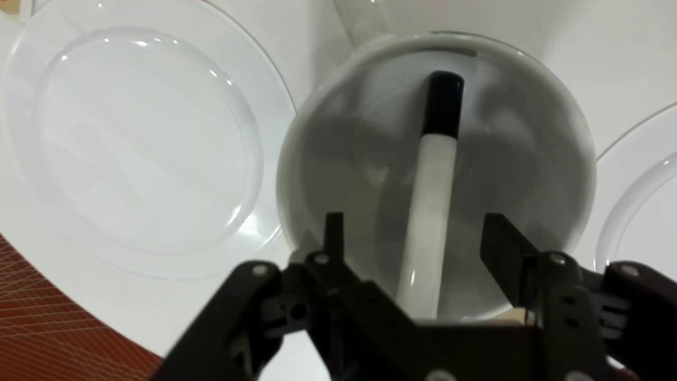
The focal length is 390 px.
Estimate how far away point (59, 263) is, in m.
0.28
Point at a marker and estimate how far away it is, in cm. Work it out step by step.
Location: (432, 180)
Endpoints: (412, 193), (451, 197)
Size in the image = √((451 − 412)² + (197 − 193)²) = 39 px
Physical size ≈ 1.7 cm
Distance = focal length × physical size ÷ size in the image = 390 × 1.7 ÷ 39 = 17.0 cm
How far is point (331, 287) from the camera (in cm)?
10.3
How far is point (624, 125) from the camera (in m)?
0.22
